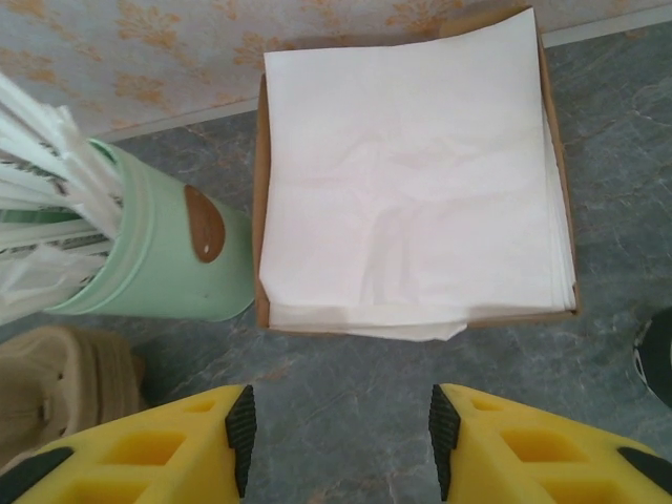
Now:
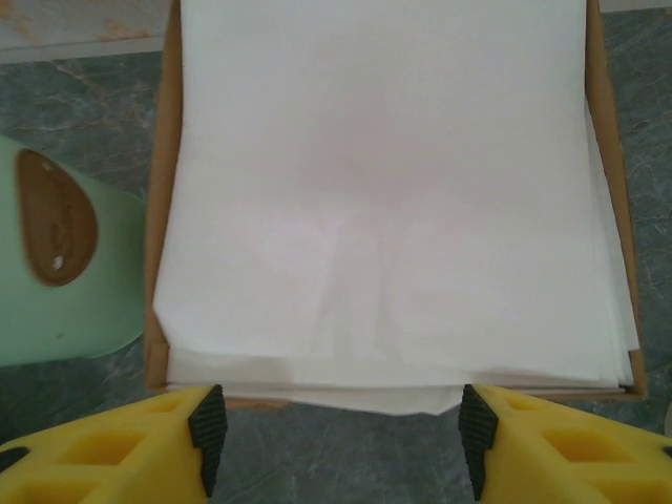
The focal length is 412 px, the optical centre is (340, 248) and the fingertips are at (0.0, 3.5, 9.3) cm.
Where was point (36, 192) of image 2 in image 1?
[194, 208]
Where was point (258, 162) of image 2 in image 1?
[320, 177]
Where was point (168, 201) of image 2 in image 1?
[264, 209]
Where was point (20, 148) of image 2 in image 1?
[184, 184]
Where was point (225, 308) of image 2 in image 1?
[303, 276]
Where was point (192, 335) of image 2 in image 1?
[283, 294]
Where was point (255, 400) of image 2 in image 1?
[324, 332]
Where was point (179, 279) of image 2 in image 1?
[273, 258]
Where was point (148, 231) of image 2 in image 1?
[253, 228]
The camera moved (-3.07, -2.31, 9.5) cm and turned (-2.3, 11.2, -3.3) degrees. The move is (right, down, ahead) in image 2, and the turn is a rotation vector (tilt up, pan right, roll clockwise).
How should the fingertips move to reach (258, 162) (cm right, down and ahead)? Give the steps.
In image 1: (320, 177)
Lens distortion: small
Without the rotation = (320, 177) rotated by (2.3, -11.2, 3.3) degrees = (242, 154)
Shift in x = 242 - 258 = -16 px
Pixels from centre = 242 - 340 = -98 px
Depth = (focal length × move right - pixels from centre × move ahead) / shift = (412 × (-3.07) - (-98) × 9.5) / (-16) = (-1264.84 - (-931)) / (-16) = -333.84 / (-16) = 20.9 cm
Right of the camera = (x - centre x) × depth / focal length = (258 - 340) × 20.9 / 412 = -4.2 cm
Down from the camera = (y - centre y) × depth / focal length = (162 - 248) × 20.9 / 412 = -4.4 cm
From the fingertips = (right, down, depth) - fingertips = (-4.2, -4.4, 20.9) - (0.0, 3.5, 9.3) = (-4.2, -7.9, 11.6) cm
Between the fingers? no
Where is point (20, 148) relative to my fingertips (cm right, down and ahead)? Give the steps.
In image 1: (184, 184)
Lens distortion: small
Without the rotation = (184, 184) rotated by (2.3, -11.2, 3.3) degrees = (87, 147)
Shift in x = 87 - 20 = 67 px
Pixels from centre = 87 - 340 = -253 px
Depth = (focal length × move right - pixels from centre × move ahead) / shift = (412 × (-3.07) - (-253) × 9.5) / 67 = (-1264.84 - (-2403.5)) / 67 = 1138.66 / 67 = 17.0 cm
Right of the camera ≈ -13.4 cm
Down from the camera ≈ -4.2 cm
From the fingertips = (right, down, depth) - fingertips = (-13.4, -4.2, 17.0) - (0.0, 3.5, 9.3) = (-13.4, -7.7, 7.7) cm
Between the fingers? no
